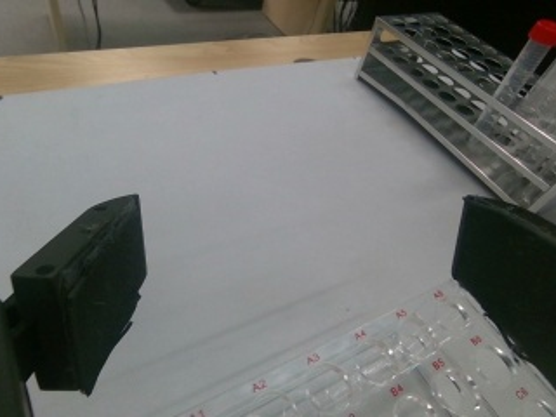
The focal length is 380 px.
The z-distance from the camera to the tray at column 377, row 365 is 152 millimetres.
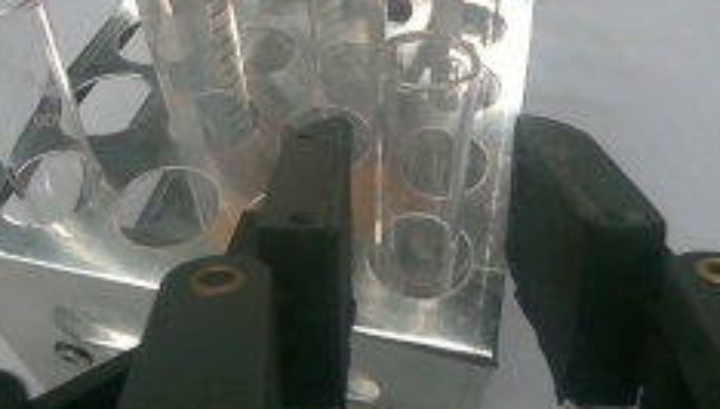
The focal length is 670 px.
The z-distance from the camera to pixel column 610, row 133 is 245 millimetres.
